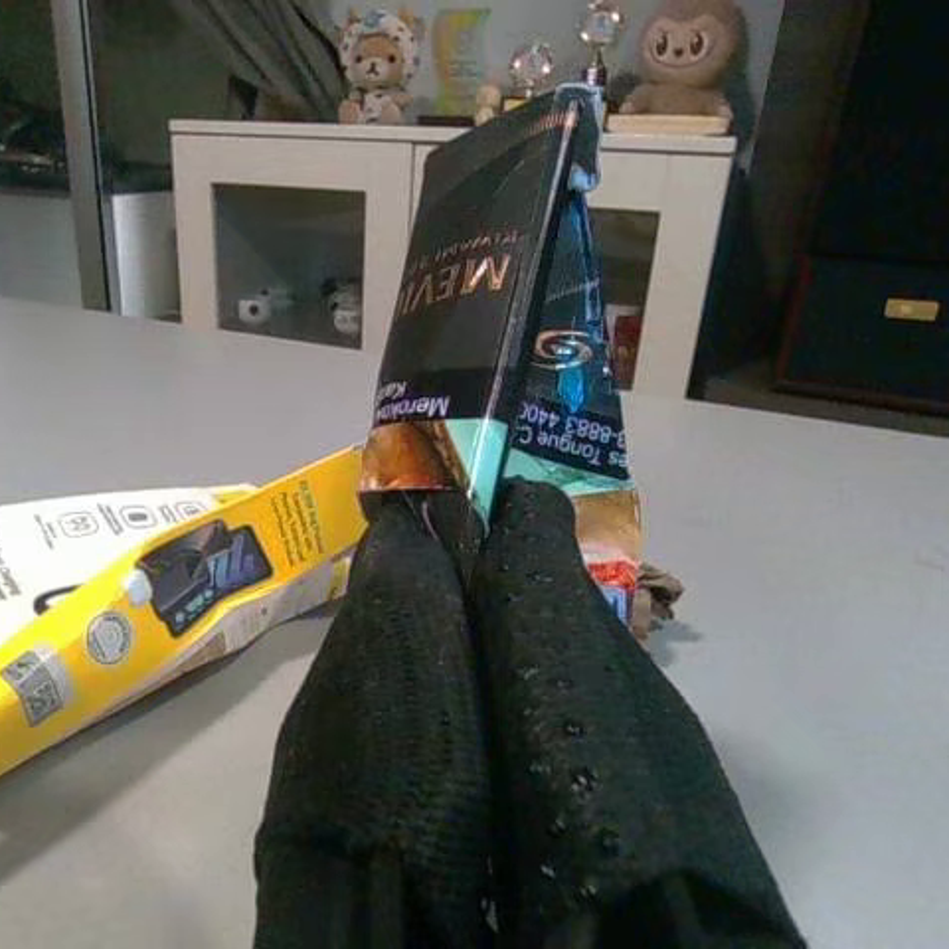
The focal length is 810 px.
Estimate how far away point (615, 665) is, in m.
0.064
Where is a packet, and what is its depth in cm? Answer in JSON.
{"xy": [493, 384], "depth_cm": 10.2}
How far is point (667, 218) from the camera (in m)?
0.946
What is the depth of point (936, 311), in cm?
90.7
